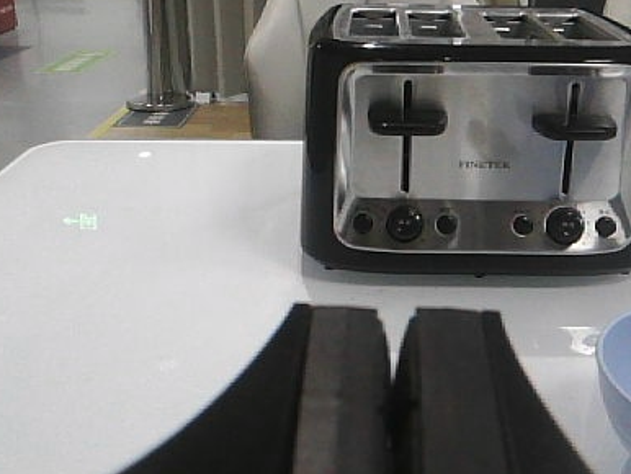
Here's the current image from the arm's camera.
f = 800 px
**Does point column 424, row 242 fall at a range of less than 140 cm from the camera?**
Yes.

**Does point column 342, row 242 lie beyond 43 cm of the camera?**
Yes.

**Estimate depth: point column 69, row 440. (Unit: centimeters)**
43.8 cm.

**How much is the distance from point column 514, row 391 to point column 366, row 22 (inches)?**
23.8 in.

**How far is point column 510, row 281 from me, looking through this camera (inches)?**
23.4 in.

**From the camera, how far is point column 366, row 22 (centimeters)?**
66.3 cm.

